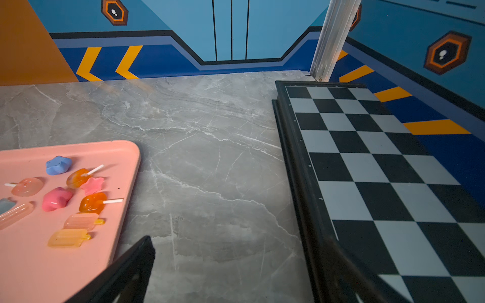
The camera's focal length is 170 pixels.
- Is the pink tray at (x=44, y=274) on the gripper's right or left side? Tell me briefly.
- Easy: left.
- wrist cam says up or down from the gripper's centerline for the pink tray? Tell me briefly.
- Shift down, then it points at the pink tray.
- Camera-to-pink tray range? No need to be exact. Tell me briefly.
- The camera is 6 inches from the pink tray.
